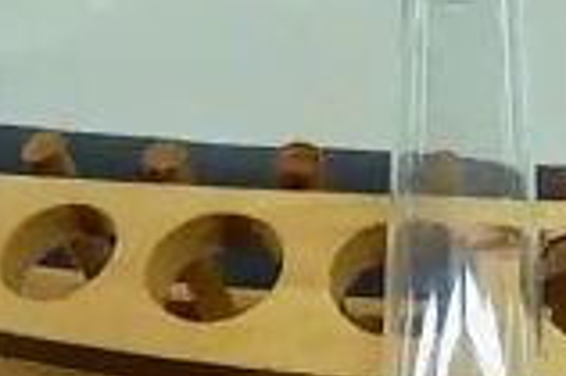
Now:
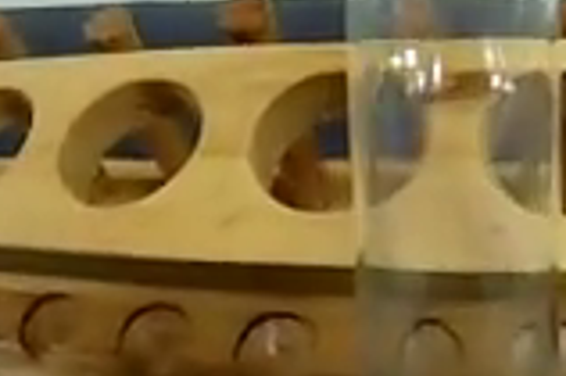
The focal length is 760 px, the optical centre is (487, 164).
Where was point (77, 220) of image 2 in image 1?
[168, 326]
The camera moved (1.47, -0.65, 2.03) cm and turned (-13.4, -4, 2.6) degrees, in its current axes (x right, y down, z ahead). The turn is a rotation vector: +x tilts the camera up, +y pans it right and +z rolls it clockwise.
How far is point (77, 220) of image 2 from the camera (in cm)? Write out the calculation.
Match in image 1: (168, 326)
Lens distortion: too large to triangulate
Depth ≈ 8.9 cm
